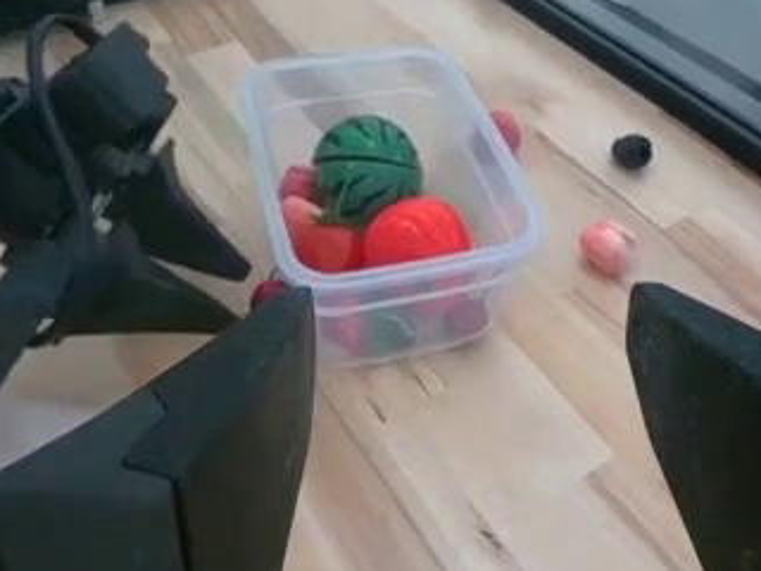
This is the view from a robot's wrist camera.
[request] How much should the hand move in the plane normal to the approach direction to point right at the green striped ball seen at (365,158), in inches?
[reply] To line the gripper up with the green striped ball seen at (365,158) in its own frame, it should move 1.2 inches left and 3.1 inches down.
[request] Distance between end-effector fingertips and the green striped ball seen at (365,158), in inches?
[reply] Right now, the green striped ball seen at (365,158) is 12.1 inches from the gripper tips.
